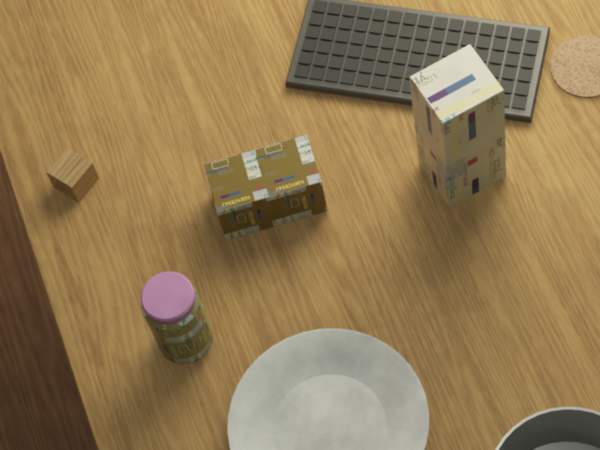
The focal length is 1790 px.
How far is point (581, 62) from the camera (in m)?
2.146
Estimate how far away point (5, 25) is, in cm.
227.1
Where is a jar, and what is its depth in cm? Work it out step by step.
Location: (176, 318)
Edges: (151, 329), (202, 306)
Apparent size = sqrt((202 - 151)**2 + (329 - 306)**2) = 56 px
Real size ~ 6.1 cm
Depth = focal length * real size / apparent size = 1790 * 6.1 / 56 = 195.0 cm
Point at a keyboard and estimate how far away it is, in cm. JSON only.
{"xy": [407, 45], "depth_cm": 217.0}
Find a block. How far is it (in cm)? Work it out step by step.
Location: (73, 175)
Edges: (56, 161), (90, 189)
Apparent size = sqrt((90 - 56)**2 + (189 - 161)**2) = 44 px
Real size ~ 5.3 cm
Depth = focal length * real size / apparent size = 1790 * 5.3 / 44 = 215.6 cm
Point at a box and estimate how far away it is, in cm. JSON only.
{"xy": [460, 124], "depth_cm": 193.1}
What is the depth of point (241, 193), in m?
2.039
